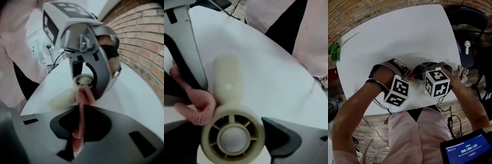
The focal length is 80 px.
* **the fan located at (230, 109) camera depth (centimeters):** 7.5
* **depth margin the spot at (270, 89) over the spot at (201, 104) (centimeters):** 7.6
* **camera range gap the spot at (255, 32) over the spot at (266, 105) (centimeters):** 4.8
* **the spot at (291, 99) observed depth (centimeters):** 14.8
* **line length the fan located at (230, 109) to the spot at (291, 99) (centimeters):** 13.4
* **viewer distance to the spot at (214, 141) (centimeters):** 6.4
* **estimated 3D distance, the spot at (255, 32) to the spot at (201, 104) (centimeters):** 20.3
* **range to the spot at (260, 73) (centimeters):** 14.5
